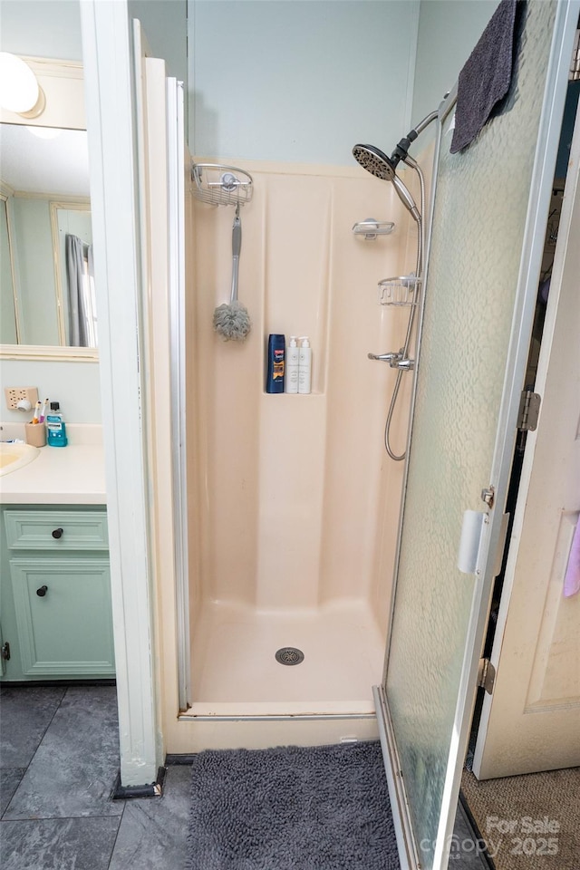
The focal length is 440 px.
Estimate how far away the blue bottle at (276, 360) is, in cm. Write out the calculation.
Endpoints: (277, 334), (274, 394)
Real size ~ 24.5 cm
Apparent size = sqrt((277 - 274)**2 + (394 - 334)**2) = 60 px
Depth = focal length * real size / apparent size = 440 * 24.5 / 60 = 179.7 cm
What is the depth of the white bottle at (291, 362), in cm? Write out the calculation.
Endpoints: (293, 337), (291, 394)
Real size ~ 23.6 cm
Apparent size = sqrt((293 - 291)**2 + (394 - 337)**2) = 57 px
Depth = focal length * real size / apparent size = 440 * 23.6 / 57 = 182.2 cm
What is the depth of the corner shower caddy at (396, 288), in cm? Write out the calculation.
Endpoints: (378, 283), (420, 283)
Real size ~ 15.8 cm
Apparent size = 420 - 378 = 42 px
Depth = focal length * real size / apparent size = 440 * 15.8 / 42 = 165.5 cm
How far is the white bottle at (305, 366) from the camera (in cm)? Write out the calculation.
Endpoints: (305, 337), (304, 395)
Real size ~ 23.8 cm
Apparent size = sqrt((305 - 304)**2 + (395 - 337)**2) = 58 px
Depth = focal length * real size / apparent size = 440 * 23.8 / 58 = 180.6 cm
